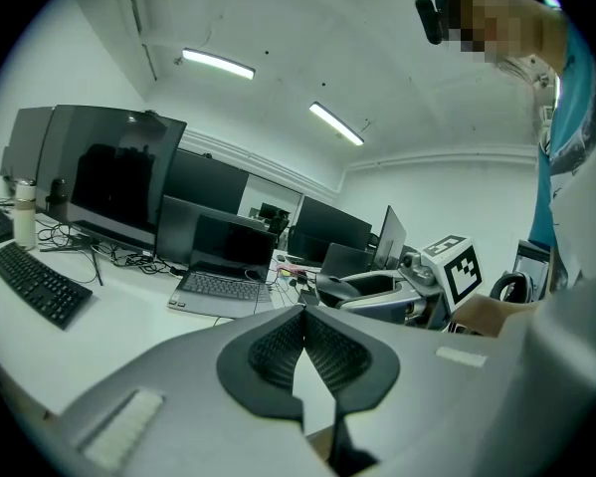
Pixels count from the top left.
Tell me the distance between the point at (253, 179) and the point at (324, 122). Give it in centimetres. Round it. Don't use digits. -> Two hundred four centimetres
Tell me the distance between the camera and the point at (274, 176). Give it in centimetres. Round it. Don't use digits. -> Three hundred twenty-five centimetres
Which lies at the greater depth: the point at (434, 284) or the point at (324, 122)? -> The point at (324, 122)
